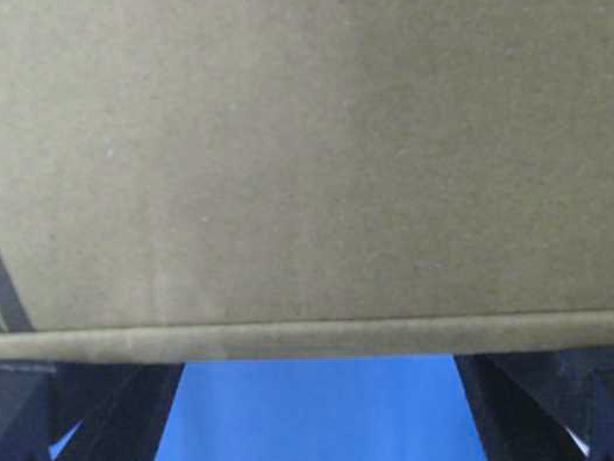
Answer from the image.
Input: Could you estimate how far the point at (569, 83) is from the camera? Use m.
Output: 0.082 m.
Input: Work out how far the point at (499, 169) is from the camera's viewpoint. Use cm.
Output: Looks like 8.7 cm.
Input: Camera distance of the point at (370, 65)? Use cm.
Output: That's 8.1 cm.
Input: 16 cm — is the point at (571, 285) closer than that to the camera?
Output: Yes
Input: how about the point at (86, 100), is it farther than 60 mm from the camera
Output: Yes
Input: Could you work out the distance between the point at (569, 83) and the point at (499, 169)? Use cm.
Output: About 1.2 cm apart.
